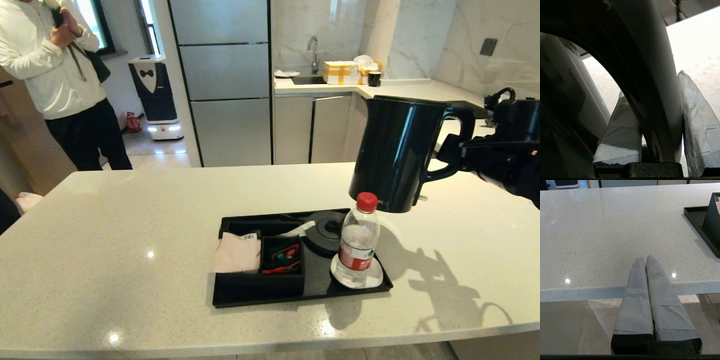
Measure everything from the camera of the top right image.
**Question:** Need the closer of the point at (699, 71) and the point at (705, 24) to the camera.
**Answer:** the point at (699, 71)

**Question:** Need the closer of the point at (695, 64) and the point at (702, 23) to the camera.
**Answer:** the point at (695, 64)

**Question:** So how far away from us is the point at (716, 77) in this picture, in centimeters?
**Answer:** 35.3 centimeters

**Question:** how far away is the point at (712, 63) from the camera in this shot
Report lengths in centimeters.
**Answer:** 37.7 centimeters

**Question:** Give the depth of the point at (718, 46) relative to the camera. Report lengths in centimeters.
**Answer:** 39.7 centimeters

